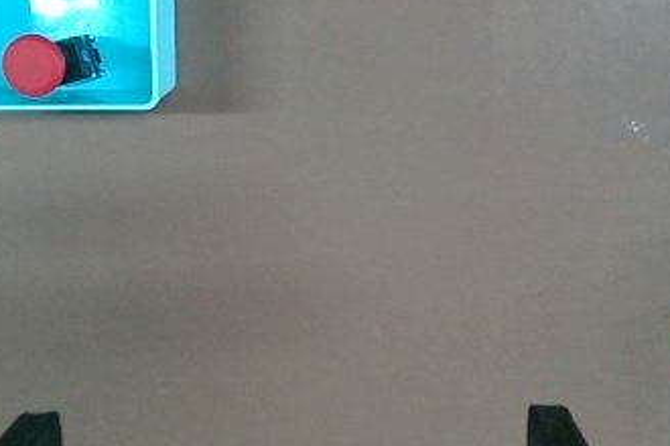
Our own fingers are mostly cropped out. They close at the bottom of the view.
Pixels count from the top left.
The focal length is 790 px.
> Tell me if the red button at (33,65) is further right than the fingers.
no
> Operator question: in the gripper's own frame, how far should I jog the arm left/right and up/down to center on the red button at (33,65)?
7.2 inches left, 2.9 inches up
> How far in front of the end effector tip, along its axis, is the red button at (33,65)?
12.5 inches
